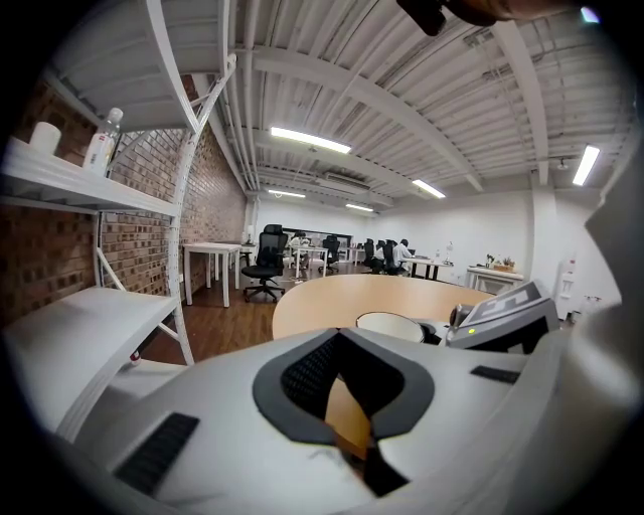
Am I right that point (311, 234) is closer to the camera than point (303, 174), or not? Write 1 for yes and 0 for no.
0
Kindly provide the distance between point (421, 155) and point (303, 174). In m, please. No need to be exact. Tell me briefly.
2.8 m
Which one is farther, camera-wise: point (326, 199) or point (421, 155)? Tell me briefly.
That's point (326, 199).
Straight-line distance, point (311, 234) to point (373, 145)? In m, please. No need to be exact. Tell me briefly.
Close to 2.9 m.
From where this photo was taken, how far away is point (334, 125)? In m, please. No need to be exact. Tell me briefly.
Maybe 2.0 m.
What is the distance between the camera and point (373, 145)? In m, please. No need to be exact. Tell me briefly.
Depth: 2.4 m.
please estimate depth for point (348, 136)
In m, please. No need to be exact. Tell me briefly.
Around 2.2 m.
